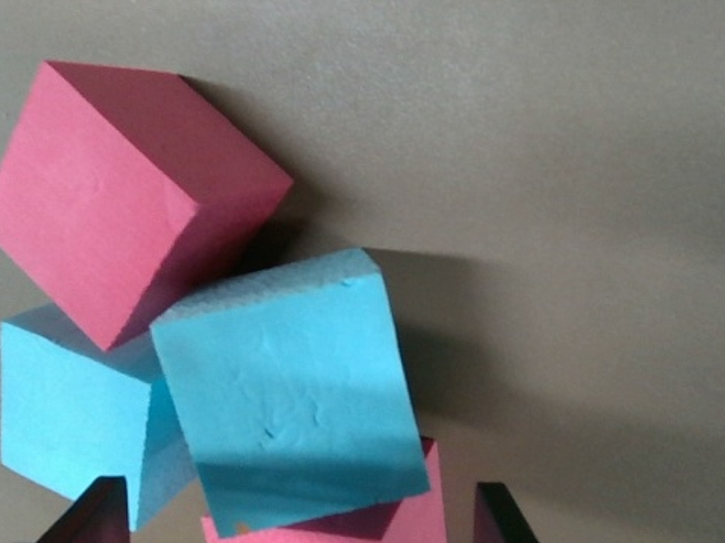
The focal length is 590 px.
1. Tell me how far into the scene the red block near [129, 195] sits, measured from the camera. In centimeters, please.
15.7 centimeters
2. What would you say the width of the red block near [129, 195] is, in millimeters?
74 millimeters
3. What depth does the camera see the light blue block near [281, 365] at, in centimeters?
14.8 centimeters
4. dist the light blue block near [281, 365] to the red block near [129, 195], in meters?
0.061 meters
